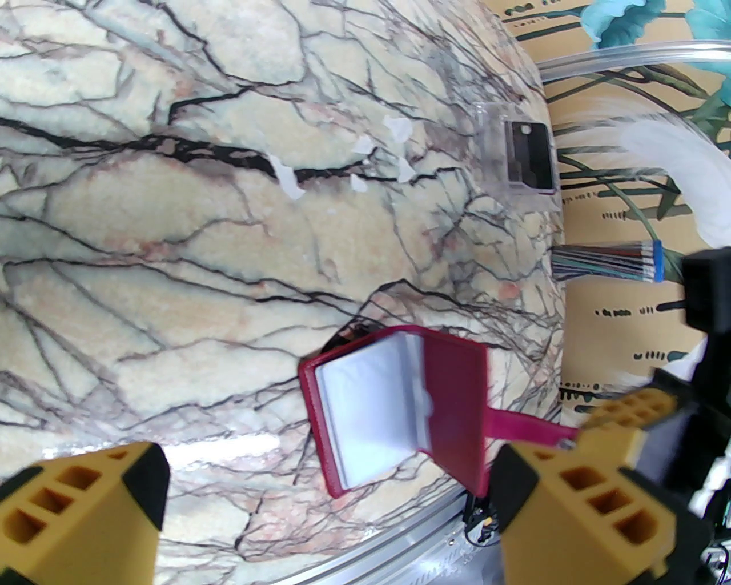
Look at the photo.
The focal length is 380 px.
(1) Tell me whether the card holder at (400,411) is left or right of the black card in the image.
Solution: Left.
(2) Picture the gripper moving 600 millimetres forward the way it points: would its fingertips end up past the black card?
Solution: Yes.
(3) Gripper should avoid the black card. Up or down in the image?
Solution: Down.
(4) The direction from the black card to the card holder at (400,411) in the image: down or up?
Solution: Down.
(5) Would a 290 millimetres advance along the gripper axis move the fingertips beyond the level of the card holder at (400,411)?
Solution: Yes.
